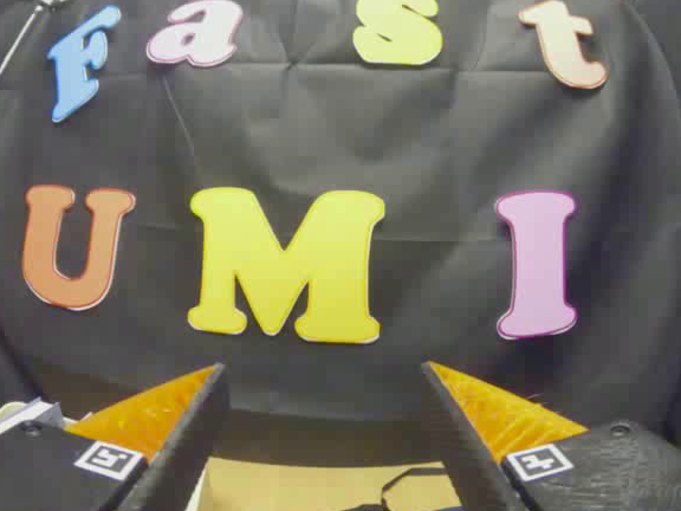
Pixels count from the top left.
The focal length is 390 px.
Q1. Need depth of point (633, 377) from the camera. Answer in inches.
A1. I'd estimate 23.7 inches.

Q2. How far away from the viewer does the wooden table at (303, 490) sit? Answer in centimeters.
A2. The wooden table at (303, 490) sits about 65.1 centimeters away.

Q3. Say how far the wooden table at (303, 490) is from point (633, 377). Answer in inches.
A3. It's about 28.4 inches.

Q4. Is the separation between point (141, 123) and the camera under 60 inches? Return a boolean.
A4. True

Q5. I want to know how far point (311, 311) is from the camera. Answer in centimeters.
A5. Roughly 67.0 centimeters.

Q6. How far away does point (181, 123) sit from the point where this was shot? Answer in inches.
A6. 27.6 inches from the camera.

